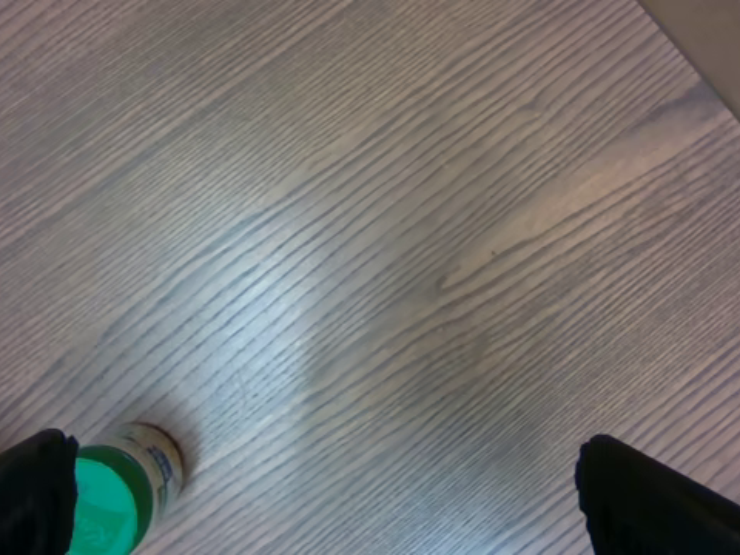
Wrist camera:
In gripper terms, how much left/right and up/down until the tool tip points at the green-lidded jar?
11.6 cm to the left, 14.0 cm down
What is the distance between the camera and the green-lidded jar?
27.5 cm
